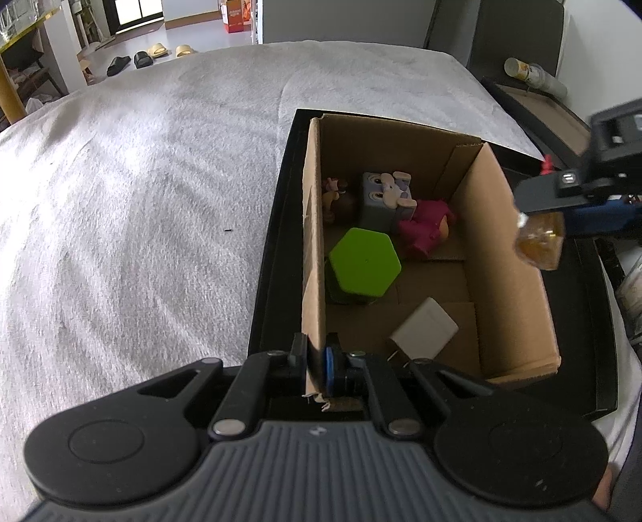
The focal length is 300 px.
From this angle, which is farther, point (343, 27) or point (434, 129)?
point (343, 27)

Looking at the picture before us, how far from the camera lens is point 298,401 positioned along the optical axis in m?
0.184

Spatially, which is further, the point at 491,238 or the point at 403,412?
the point at 491,238

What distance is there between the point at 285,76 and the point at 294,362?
1.535 ft

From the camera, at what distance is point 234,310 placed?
8.79 inches

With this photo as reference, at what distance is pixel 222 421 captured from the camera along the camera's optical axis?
60 mm

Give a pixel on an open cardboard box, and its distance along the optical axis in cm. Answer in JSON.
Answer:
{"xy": [313, 257], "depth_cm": 15.0}

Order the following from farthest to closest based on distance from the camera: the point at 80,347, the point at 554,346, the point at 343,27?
the point at 343,27
the point at 80,347
the point at 554,346

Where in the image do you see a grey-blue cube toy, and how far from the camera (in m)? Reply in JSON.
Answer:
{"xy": [381, 197], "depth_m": 0.229}

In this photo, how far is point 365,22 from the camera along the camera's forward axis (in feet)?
3.552

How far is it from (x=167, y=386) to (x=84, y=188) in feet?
1.139

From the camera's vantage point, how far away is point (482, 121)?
0.385 m

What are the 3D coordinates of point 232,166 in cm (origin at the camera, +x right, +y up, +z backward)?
(-9.0, 11.0, -29.9)

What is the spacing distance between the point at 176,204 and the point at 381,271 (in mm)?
208

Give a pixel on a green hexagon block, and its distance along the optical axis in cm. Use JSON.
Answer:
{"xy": [365, 265], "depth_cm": 19.0}

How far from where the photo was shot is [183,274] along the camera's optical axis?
9.20 inches

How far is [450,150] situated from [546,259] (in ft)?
0.466

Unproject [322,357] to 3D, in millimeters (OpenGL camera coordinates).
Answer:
(2, -37, -121)

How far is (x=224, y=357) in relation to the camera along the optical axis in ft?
0.675

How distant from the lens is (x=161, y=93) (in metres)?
0.383

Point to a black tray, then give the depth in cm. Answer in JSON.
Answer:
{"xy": [273, 257], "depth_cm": 23.4}

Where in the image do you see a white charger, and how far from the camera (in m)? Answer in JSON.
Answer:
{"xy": [425, 331], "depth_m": 0.197}
